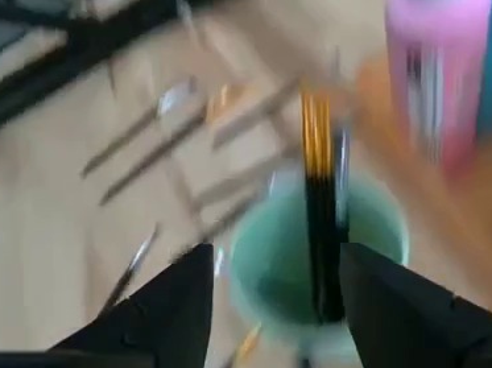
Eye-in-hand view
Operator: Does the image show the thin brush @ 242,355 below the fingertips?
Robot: Yes.
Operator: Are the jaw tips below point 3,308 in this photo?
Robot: No.
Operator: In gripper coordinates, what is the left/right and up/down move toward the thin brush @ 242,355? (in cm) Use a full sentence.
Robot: The gripper should go 1.2 centimetres to the left and 15.1 centimetres down.
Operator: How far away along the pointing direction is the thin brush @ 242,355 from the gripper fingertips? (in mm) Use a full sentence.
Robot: Depth-wise, along the approach, the thin brush @ 242,355 lies in front of the fingers by 132 millimetres.
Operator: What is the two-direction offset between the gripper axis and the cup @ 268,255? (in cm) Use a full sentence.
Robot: It's 0.3 centimetres to the right and 6.0 centimetres down in the gripper's frame.
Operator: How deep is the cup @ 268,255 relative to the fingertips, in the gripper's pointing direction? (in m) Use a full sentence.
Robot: The approach-axis offset between the TCP and the cup @ 268,255 is 0.107 metres.
